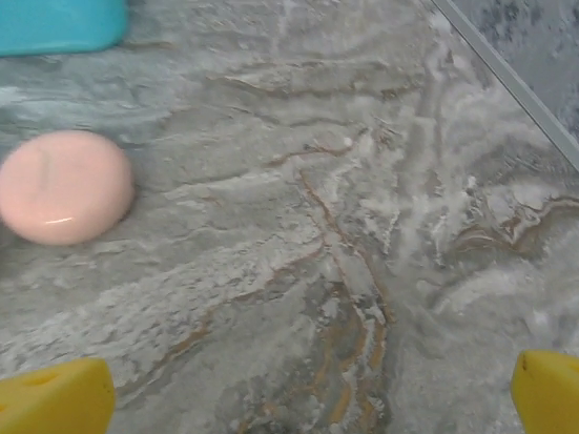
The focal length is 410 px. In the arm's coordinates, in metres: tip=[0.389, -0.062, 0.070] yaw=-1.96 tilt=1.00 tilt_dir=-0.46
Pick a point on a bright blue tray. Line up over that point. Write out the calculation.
Bright blue tray: at (32, 11)
Going straight down, the gripper lands at: (295, 408)
Gap right in the picture ≈ -0.124 m
Gap up in the picture ≈ 0.161 m
Picture right, in the arm's axes = (cos(yaw), sin(yaw)) = (cos(-1.96), sin(-1.96)) = (-0.379, -0.925)
Picture up, in the arm's axes = (-sin(yaw), cos(yaw)) = (0.925, -0.379)
Move = gap right × picture right + gap up × picture up = -0.124 × (-0.379, -0.925) + 0.161 × (0.925, -0.379) = (0.196, 0.054) m
New position = tip + move = (0.389, -0.062) + (0.196, 0.054) = (0.585, -0.008) m
Distance to move = √(0.196² + 0.054²) = 0.203 m
Lined up before the move (within 0.02 m)? 0.203 ≥ 0.02, so no
